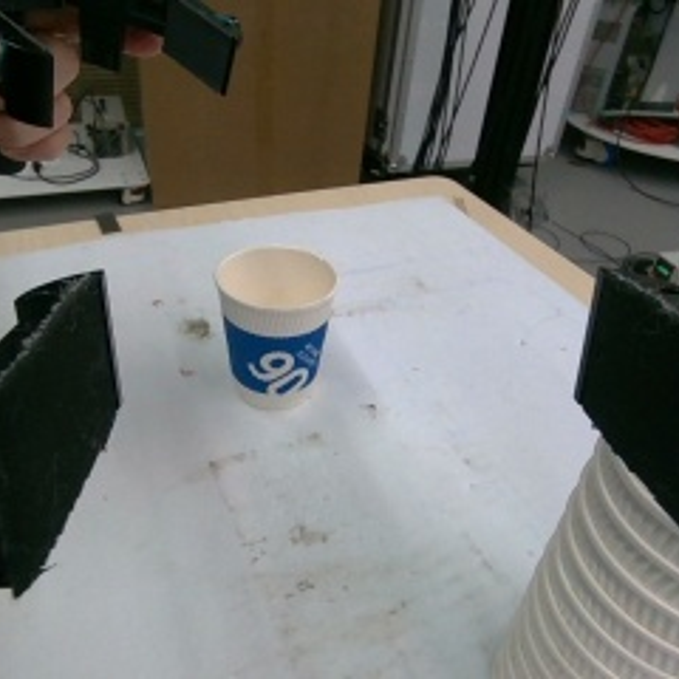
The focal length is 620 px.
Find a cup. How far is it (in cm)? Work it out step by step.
Position in the image: (275, 278)
Edges: (275, 247), (275, 408)
Span in pixels = 408 - 247 = 161 px
Actual span: about 10.9 cm
Distance from the camera = focal length * actual span / span in pixels = 620 * 10.9 / 161 = 42.0 cm
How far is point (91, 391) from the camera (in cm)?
9.8
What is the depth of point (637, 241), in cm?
231.6
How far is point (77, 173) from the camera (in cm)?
212.2
